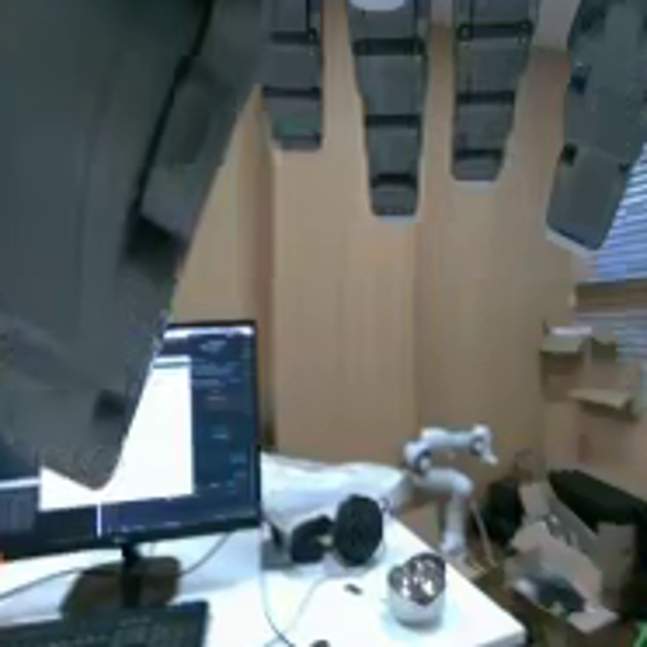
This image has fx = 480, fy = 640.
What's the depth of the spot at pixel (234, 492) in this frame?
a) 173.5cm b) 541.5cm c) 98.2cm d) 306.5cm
c
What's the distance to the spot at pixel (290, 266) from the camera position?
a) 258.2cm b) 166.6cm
a
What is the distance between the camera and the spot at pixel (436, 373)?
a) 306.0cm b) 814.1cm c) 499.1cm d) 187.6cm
a
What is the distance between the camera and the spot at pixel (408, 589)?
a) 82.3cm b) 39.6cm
a
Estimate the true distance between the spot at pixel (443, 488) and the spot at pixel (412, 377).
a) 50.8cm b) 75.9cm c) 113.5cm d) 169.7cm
a
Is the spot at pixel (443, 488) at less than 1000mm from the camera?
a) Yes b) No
b
